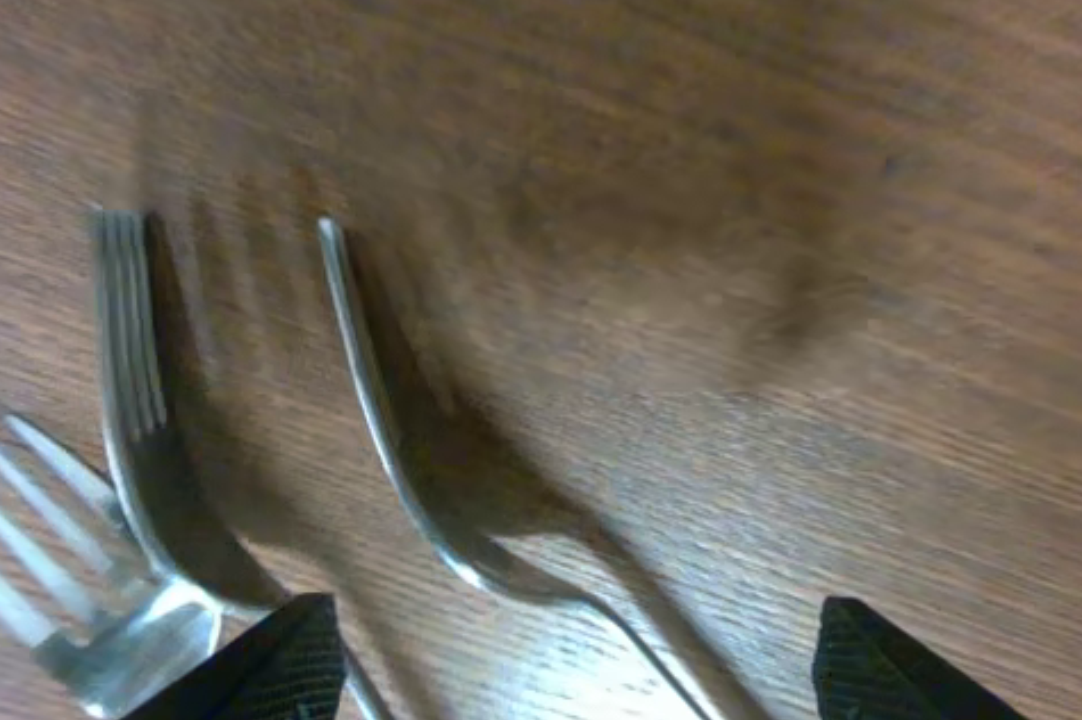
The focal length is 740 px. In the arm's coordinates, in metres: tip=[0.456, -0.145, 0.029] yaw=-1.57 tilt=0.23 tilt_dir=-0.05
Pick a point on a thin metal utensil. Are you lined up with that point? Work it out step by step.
Thin metal utensil: pixel (472, 557)
Where the gripper would land: (567, 521)
Gap right in the picture ≈ -0.017 m
Gap up in the picture ≈ -0.007 m
Picture right, in the arm's axes = (cos(yaw), sin(yaw)) = (cos(-1.57), sin(-1.57)) = (0.001, -1.000)
Picture up, in the arm's axes = (-sin(yaw), cos(yaw)) = (1.000, 0.001)
Move = gap right · picture right + gap up · picture up = -0.017 · (0.001, -1.000) + (-0.007) · (1.000, 0.001) = (-0.007, 0.017) m
Target = tip + move = (0.456, -0.145) + (-0.007, 0.017) = (0.449, -0.128) m
Distance to move = √((-0.007)² + 0.017²) = 0.018 m
Lined up (within 0.02 m)? 0.018 < 0.02, so yes
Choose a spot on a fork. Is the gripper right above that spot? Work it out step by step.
Fork: pixel (162, 509)
Where the gripper would land: (567, 521)
Gap right in the picture ≈ -0.071 m
Gap up in the picture ≈ 0.002 m
Picture right, in the arm's axes = (cos(yaw), sin(yaw)) = (cos(-1.57), sin(-1.57)) = (0.001, -1.000)
Picture up, in the arm's axes = (-sin(yaw), cos(yaw)) = (1.000, 0.001)
Move = gap right · picture right + gap up · picture up = -0.071 · (0.001, -1.000) + 0.002 · (1.000, 0.001) = (0.002, 0.071) m
Target = tip + move = (0.456, -0.145) + (0.002, 0.071) = (0.458, -0.074) m
Distance to move = √(0.002² + 0.071²) = 0.071 m
Lined up (within 0.02 m)? 0.071 ≥ 0.02, so no
